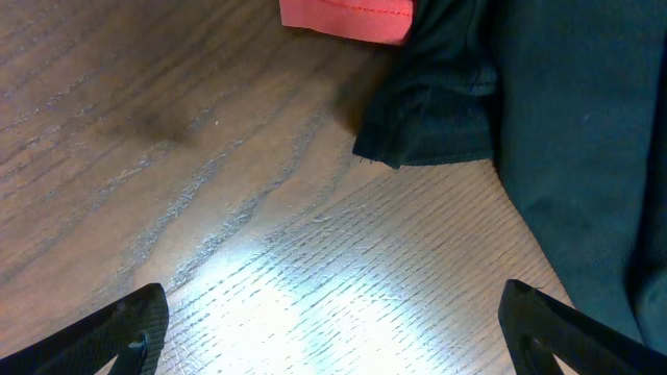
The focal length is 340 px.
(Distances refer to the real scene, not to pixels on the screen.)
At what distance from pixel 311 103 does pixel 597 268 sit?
195 millimetres

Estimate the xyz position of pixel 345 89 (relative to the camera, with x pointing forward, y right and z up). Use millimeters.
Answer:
(158, 7, 45)

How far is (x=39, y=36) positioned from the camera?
0.132 meters

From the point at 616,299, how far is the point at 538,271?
57mm

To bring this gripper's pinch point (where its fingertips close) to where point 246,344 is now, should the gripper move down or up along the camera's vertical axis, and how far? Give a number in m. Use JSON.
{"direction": "down", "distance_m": 0.047}

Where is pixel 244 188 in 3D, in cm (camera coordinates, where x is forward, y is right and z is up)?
(15.9, -4.0, -0.1)

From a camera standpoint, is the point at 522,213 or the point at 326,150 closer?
the point at 326,150

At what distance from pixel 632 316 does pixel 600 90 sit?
0.509ft

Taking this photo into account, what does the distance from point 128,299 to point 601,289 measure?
0.251m

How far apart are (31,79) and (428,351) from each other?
9.23 inches

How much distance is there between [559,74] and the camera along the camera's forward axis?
5.74 inches

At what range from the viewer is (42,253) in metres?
0.148

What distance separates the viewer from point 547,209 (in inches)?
7.25

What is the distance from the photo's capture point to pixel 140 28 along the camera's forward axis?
0.138 meters

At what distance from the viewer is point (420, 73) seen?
14.0 cm

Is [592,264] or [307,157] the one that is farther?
[592,264]

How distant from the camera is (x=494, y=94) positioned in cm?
15.5

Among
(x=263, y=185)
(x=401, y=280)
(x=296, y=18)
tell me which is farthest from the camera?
(x=401, y=280)

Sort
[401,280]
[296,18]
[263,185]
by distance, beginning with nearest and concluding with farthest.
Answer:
[296,18], [263,185], [401,280]

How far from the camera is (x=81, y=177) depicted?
0.476ft

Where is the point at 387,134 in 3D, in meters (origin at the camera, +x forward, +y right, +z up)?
(0.144, 0.024, 0.022)

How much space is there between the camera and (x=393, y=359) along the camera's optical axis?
0.636 feet

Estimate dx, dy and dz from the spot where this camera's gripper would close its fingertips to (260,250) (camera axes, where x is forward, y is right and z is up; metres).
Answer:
(0.072, -0.034, 0.003)

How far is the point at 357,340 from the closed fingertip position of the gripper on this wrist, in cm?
10.6

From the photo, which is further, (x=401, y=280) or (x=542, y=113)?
(x=401, y=280)

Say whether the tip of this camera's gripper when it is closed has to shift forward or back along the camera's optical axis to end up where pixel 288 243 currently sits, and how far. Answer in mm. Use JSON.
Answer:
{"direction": "forward", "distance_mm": 74}

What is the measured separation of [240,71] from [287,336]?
0.442 ft
